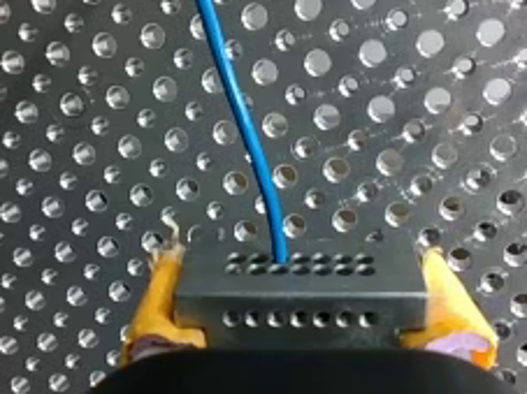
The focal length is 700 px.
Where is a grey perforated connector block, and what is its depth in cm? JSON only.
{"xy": [335, 300], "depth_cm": 11.1}
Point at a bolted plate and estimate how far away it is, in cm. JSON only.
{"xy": [502, 47], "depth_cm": 23.7}
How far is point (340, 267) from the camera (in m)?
0.118
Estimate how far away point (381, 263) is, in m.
0.119
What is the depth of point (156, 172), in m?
0.278
